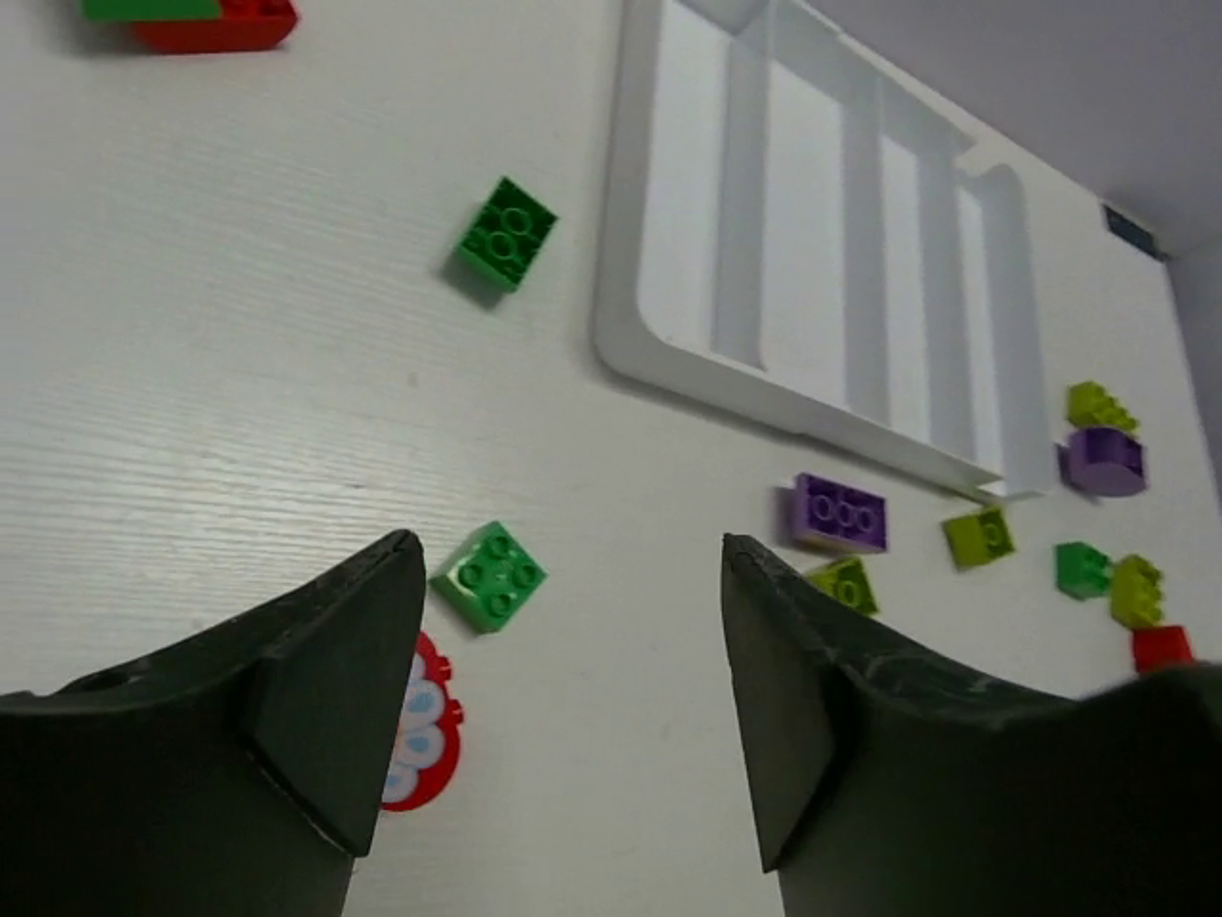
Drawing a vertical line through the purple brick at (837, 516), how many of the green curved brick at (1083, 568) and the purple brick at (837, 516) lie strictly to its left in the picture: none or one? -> none
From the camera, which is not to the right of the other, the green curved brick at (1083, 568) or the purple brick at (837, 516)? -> the purple brick
